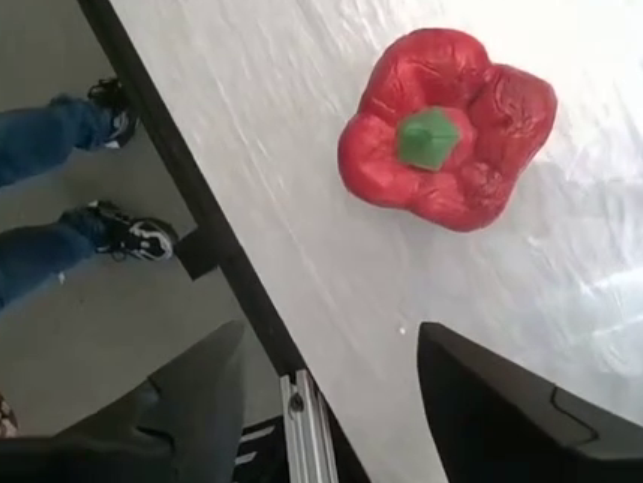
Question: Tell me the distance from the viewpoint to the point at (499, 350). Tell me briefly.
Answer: The depth is 248 mm.

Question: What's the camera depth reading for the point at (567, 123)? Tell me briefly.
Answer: Approximately 221 mm.

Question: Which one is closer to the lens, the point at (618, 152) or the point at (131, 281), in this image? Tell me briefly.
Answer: The point at (618, 152), it seems.

